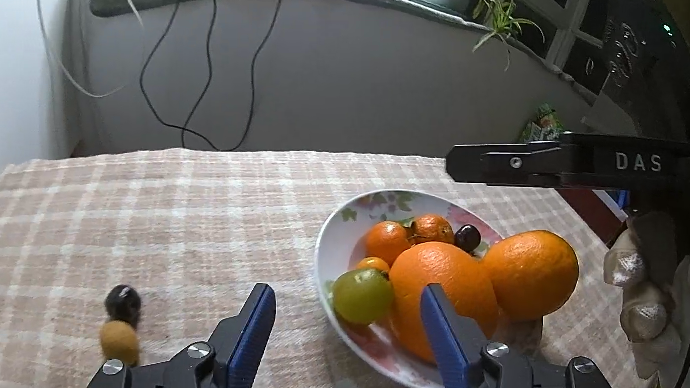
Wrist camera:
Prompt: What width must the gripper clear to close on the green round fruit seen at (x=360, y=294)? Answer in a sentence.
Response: The physical width of the green round fruit seen at (x=360, y=294) comes out to 3.2 centimeters.

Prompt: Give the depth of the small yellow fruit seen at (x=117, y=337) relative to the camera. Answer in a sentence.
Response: Looking through the camera, the small yellow fruit seen at (x=117, y=337) is about 12.5 centimeters away.

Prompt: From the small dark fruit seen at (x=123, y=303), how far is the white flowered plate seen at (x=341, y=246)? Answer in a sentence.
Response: The vector from the small dark fruit seen at (x=123, y=303) to the white flowered plate seen at (x=341, y=246) has a length of 15.2 centimeters.

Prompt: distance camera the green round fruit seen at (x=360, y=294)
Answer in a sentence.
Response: The camera's distance to the green round fruit seen at (x=360, y=294) comes out to 15.6 centimeters.

